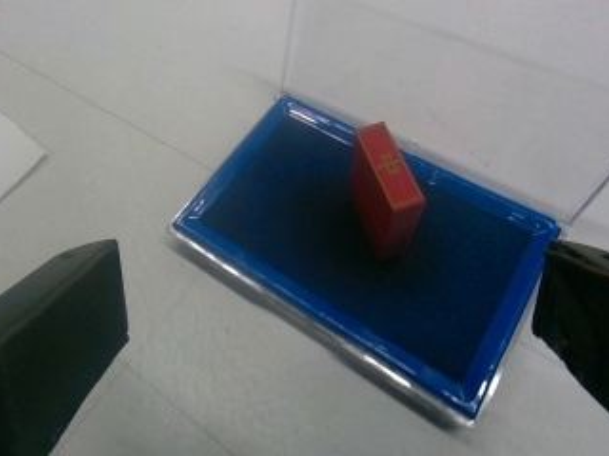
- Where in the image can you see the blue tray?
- (212, 244)
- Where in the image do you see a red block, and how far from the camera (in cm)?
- (385, 190), 12.6 cm
